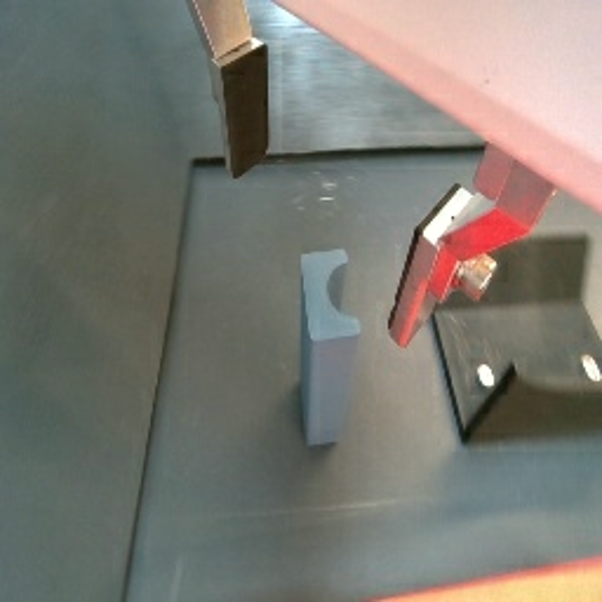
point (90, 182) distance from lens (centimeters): 26.3
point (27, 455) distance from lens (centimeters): 18.5
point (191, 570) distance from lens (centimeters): 21.1
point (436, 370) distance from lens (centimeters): 26.7
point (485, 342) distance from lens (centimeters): 26.9
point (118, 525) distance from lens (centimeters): 20.8
